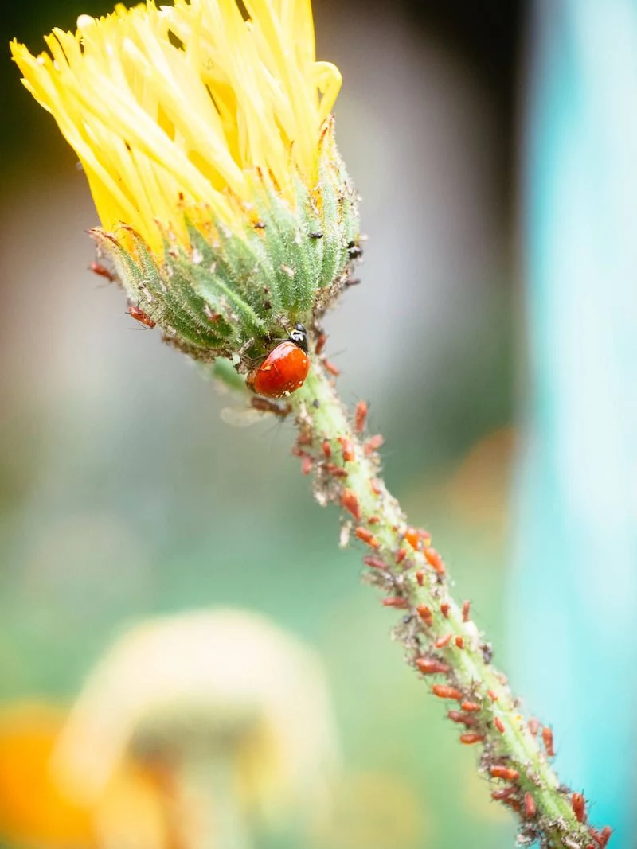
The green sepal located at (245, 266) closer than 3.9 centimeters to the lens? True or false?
false
